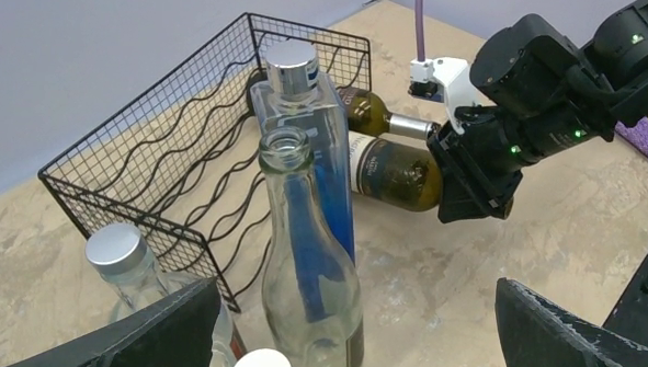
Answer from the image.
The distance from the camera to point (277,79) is 31.4 centimetres.
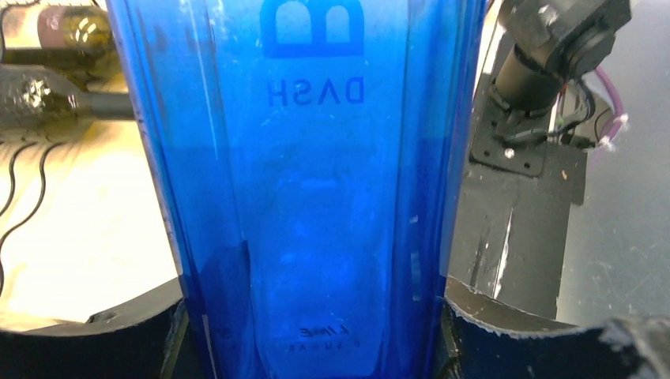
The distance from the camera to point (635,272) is 29.3 centimetres.
